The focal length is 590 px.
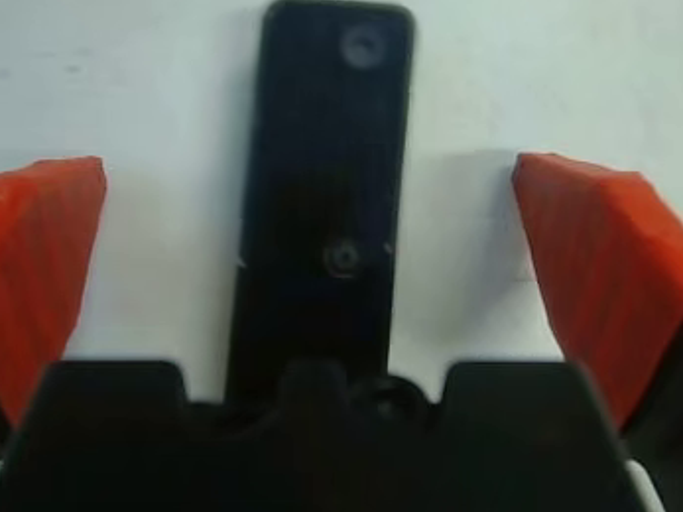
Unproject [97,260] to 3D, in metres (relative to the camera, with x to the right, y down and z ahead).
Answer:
(-0.050, 0.001, 0.116)

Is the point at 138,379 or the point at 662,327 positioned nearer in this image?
the point at 138,379

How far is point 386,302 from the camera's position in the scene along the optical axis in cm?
11.0

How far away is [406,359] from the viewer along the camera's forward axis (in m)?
0.120

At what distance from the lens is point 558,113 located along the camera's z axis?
0.389ft

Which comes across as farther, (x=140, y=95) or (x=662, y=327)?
(x=140, y=95)

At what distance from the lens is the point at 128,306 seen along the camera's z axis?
0.385ft

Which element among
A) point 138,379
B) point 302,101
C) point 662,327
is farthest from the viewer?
point 302,101

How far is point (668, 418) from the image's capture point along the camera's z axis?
81 mm

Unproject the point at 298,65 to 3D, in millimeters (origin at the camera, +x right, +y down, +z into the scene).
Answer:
(-8, -35, 106)

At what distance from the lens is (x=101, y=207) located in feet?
0.375

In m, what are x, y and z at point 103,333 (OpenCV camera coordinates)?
(-0.048, 0.016, 0.117)

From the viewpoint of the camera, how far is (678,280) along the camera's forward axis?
77 millimetres

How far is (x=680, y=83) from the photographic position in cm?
11.9

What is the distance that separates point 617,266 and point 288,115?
6.0 centimetres

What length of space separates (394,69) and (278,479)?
7.9cm

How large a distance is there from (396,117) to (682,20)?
0.062 m

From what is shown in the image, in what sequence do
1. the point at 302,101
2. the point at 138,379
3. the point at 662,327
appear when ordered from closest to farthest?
the point at 138,379 → the point at 662,327 → the point at 302,101

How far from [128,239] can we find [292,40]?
5.1 centimetres

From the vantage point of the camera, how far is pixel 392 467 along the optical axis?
0.052m

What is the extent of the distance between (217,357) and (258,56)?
0.061m
